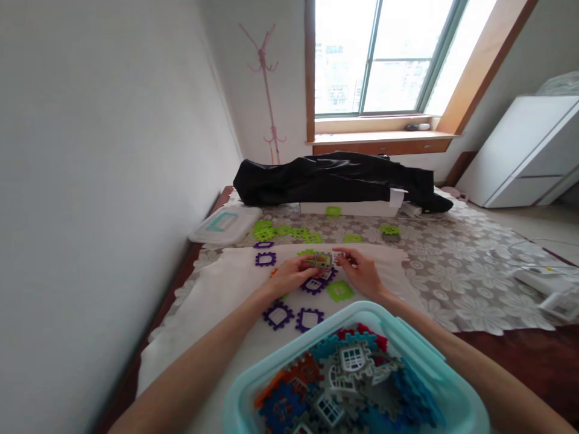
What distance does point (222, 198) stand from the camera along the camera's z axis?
90.3cm

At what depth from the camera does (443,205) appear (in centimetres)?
64.8

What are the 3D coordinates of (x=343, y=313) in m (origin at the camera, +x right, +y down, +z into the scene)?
(0.080, 0.186, 0.278)

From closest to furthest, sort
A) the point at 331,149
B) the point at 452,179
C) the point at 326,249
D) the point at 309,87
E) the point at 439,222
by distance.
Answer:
the point at 326,249
the point at 439,222
the point at 309,87
the point at 331,149
the point at 452,179

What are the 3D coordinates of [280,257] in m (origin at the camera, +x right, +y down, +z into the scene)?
(-0.024, 0.145, 0.527)

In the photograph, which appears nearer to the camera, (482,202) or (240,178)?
(240,178)

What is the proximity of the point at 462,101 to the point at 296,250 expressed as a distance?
249.7 cm

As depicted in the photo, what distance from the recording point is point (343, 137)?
6.361 ft

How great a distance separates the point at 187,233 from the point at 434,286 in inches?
28.21

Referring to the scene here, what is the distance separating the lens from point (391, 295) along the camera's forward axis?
37.0cm

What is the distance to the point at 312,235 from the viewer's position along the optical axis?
609 mm

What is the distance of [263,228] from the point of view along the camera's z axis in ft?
2.16

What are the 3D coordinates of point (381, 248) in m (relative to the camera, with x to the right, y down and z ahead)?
(0.266, 0.121, 0.538)

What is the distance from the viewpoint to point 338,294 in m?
0.43

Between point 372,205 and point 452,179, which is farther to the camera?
point 452,179

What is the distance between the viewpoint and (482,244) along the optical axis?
52.9 centimetres

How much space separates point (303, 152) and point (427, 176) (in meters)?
1.38

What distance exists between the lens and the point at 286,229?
25.59 inches

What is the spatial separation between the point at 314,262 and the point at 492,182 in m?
2.54

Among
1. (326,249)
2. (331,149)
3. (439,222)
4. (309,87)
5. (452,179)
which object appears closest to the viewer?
(326,249)

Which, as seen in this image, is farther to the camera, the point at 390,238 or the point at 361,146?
the point at 361,146

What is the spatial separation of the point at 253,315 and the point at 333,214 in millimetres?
477

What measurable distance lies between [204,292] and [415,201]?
70.8cm
